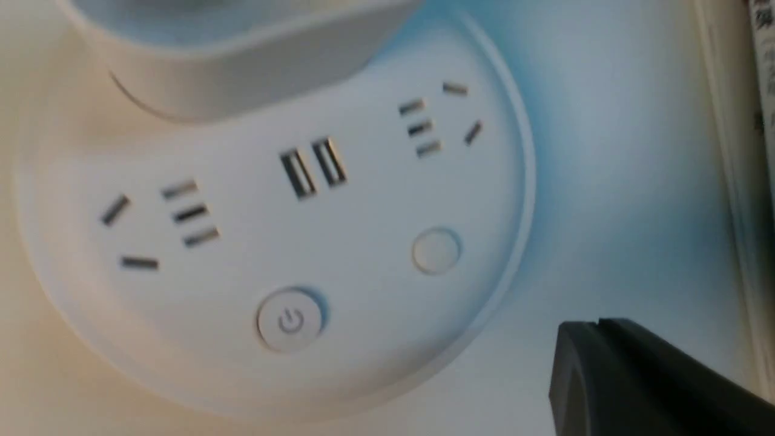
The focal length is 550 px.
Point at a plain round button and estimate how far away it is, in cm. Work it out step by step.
Position in the image: (437, 250)
Edges: (436, 227), (436, 275)
Size in the image = 275 - 227 = 48 px
Physical size: about 1.3 cm
Distance from the camera = focal length * physical size / size in the image = 550 * 1.3 / 48 = 14.9 cm
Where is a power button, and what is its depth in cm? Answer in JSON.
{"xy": [289, 320], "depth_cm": 13.4}
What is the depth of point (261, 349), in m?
0.133
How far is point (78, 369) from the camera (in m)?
0.151
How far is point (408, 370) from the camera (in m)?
0.147
